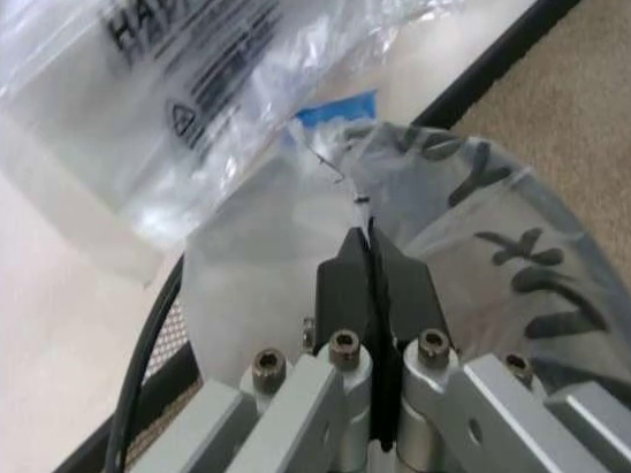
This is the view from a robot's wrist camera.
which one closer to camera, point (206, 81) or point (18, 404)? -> point (206, 81)
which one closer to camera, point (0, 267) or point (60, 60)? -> point (60, 60)
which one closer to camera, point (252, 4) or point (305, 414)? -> point (305, 414)
